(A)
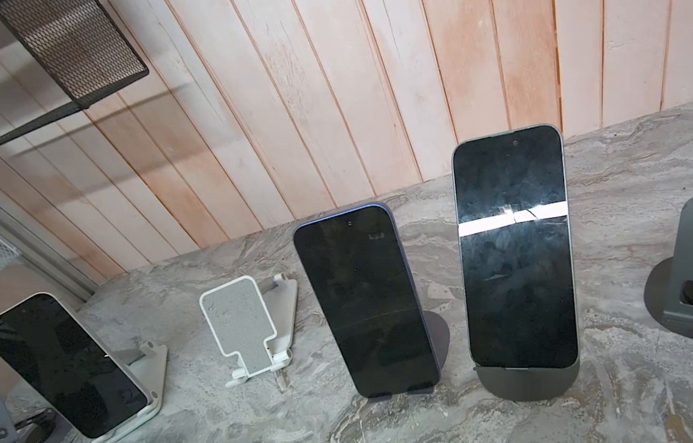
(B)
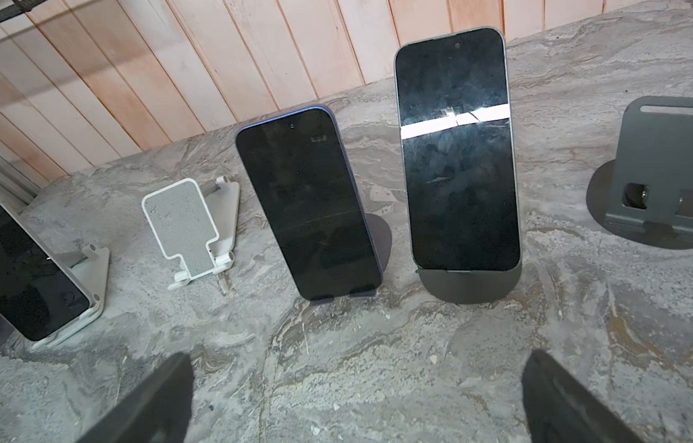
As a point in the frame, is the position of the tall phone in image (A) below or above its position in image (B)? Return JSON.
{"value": "below"}
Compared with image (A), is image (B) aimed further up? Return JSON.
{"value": "no"}
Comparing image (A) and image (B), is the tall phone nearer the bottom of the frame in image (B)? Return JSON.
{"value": "no"}
